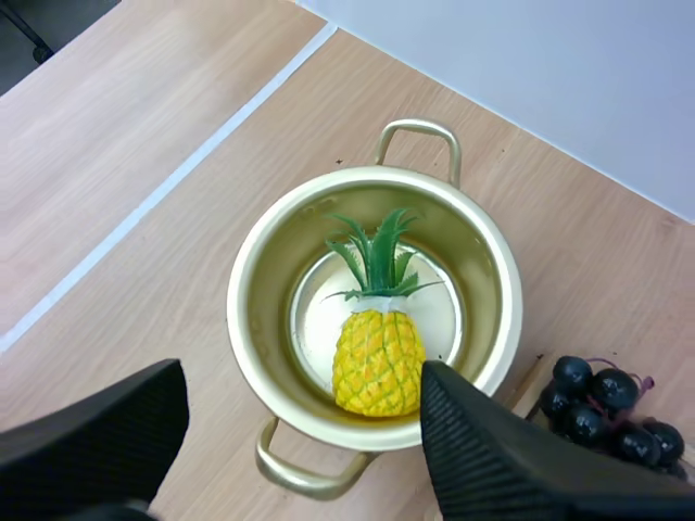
(1) Which sits further from the lens, the open gold pot located at <258, 327> or the point at <13, 334>? Tell me briefly.
Solution: The point at <13, 334>, by depth.
(2) Which sits further from the lens, the pineapple located at <377, 356> or the point at <438, 288>? Tell me briefly.
Solution: The point at <438, 288>, by depth.
(3) Which sits further from the lens, the point at <174, 207> or the point at <172, 497>? Tell me briefly.
Solution: The point at <174, 207>, by depth.
